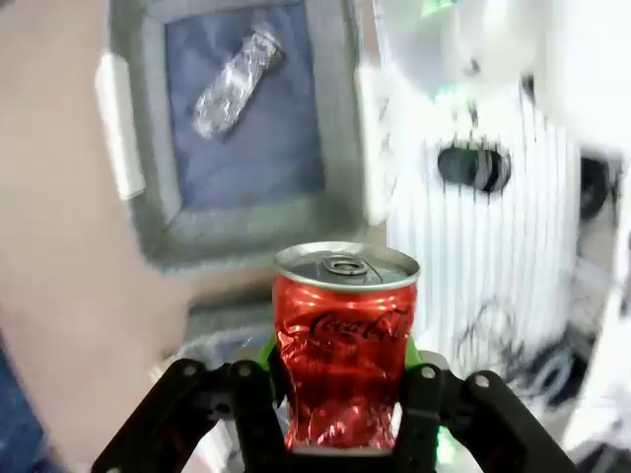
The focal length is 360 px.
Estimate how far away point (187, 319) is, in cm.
38.3
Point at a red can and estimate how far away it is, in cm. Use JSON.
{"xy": [345, 296], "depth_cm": 10.5}
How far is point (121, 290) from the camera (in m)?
0.401
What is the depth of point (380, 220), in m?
0.316
